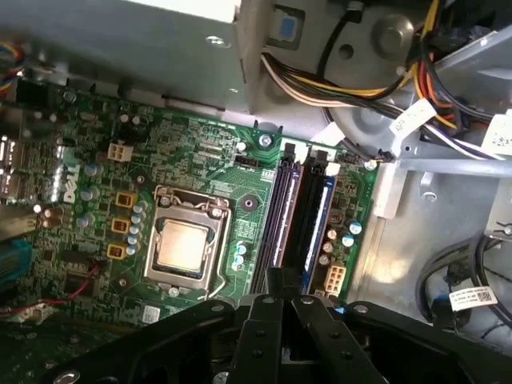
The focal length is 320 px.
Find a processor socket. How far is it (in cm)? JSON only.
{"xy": [190, 223], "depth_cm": 21.3}
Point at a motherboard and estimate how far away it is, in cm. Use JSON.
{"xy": [166, 208], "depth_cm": 21.2}
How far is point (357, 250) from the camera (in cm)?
22.9
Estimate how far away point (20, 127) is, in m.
0.184
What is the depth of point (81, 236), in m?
0.219
